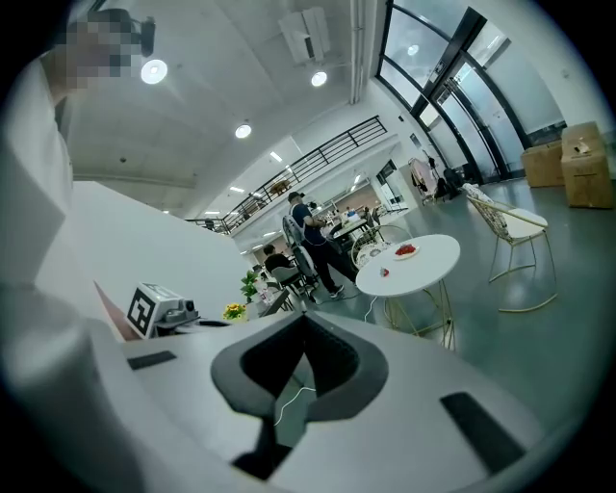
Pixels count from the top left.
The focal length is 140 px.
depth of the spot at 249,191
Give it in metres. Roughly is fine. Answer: approx. 5.7 m
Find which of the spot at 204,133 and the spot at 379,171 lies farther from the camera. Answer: the spot at 379,171
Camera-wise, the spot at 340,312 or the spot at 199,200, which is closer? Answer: the spot at 340,312
